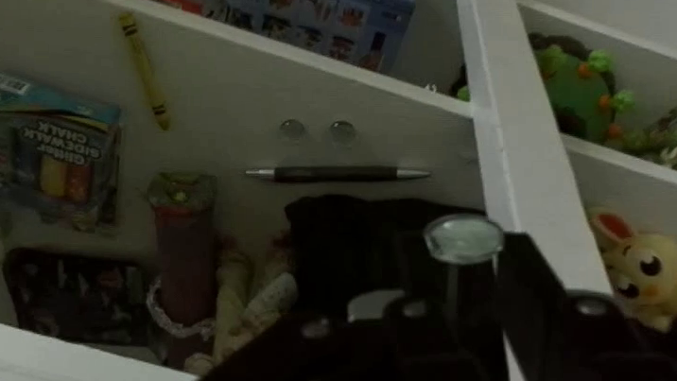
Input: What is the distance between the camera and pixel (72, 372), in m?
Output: Roughly 0.185m.
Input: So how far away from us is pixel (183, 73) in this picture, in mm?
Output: Roughly 478mm.
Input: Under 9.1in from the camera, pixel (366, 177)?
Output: No.
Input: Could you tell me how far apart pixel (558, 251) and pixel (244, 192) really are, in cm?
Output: Roughly 26.7cm.
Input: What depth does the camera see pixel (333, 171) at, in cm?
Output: Roughly 50.9cm.
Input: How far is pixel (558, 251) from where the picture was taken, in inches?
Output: Roughly 13.2in.
